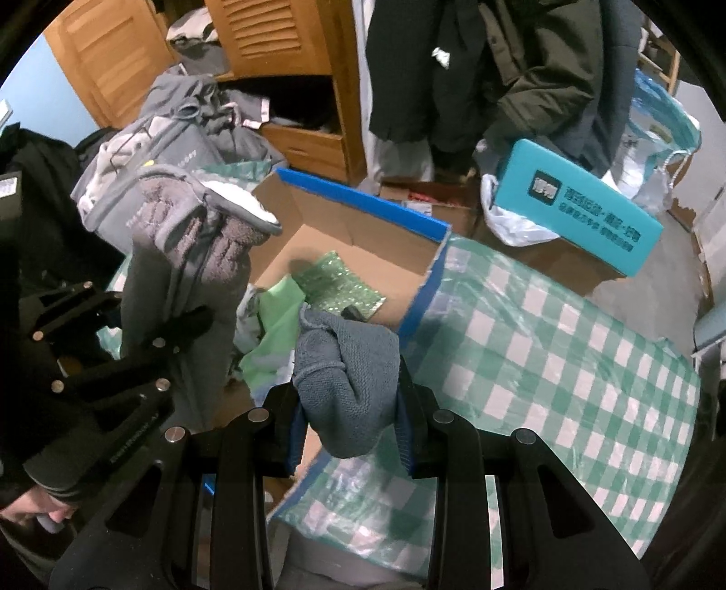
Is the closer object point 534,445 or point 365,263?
point 534,445

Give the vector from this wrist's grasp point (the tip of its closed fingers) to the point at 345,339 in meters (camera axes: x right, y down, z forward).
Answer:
(-0.003, -0.020, -0.030)

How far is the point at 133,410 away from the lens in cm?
8.2

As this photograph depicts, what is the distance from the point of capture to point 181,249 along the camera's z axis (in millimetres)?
126

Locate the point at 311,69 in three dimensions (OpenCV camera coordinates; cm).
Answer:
(-9.9, -55.5, 52.4)

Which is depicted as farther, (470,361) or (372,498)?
(470,361)

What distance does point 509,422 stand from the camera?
258 millimetres

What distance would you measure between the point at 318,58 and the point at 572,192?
60.9 centimetres

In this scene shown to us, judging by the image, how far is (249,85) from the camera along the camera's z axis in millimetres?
759

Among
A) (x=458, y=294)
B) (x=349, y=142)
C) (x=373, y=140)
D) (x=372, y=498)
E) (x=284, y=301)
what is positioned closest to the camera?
(x=372, y=498)

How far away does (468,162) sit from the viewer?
0.732m

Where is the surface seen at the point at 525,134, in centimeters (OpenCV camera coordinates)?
(26.8, -24.6, 31.9)

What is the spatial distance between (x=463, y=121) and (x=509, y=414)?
18.92 inches

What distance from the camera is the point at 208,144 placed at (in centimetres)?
53.1

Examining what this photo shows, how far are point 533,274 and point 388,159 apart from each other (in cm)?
52.2

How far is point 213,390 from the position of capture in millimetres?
169

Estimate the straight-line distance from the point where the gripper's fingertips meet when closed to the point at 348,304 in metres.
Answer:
0.193

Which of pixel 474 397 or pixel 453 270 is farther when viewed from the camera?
pixel 453 270

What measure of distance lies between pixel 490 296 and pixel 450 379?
0.371ft

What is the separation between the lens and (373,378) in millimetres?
90

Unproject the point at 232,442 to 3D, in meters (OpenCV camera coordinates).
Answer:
(-0.033, 0.041, 0.064)

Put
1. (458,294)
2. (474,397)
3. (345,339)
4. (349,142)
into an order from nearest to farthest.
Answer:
(345,339), (474,397), (458,294), (349,142)

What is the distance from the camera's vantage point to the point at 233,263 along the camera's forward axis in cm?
15.0

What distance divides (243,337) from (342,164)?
68.1 centimetres

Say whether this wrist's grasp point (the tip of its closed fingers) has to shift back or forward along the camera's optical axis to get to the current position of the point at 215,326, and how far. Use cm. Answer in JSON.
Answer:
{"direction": "forward", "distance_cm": 3.5}

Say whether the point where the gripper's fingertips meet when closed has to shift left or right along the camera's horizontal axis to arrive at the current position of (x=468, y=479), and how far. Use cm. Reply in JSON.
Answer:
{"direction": "right", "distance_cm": 2.6}

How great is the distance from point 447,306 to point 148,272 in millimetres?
290
